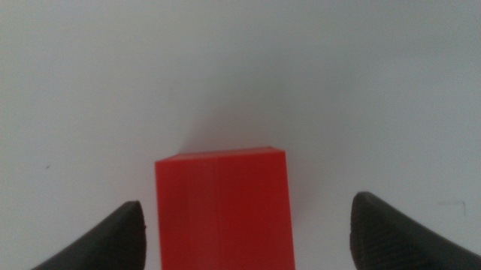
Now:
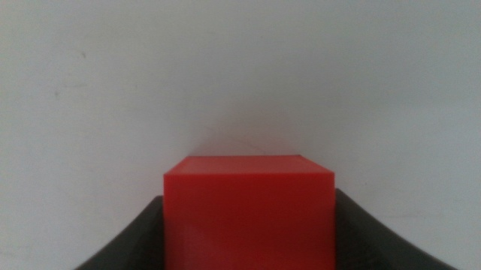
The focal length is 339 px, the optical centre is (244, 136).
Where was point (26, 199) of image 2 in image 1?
out of view
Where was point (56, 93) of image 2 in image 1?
out of view
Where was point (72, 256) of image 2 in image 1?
out of view
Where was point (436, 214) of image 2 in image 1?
out of view
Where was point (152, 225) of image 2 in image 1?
on the gripper
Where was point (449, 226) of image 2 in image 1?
out of view
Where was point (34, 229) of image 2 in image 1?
out of view
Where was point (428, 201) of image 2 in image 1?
out of view
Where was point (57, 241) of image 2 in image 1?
out of view
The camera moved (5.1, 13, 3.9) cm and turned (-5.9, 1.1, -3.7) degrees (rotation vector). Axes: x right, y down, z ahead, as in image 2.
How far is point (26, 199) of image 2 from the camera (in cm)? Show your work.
Match in image 1: out of view, so can't triangulate
Depth by eye ≈ 14.9 cm
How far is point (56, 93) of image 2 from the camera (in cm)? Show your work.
Match in image 1: out of view, so can't triangulate
Depth by eye ≈ 14.5 cm
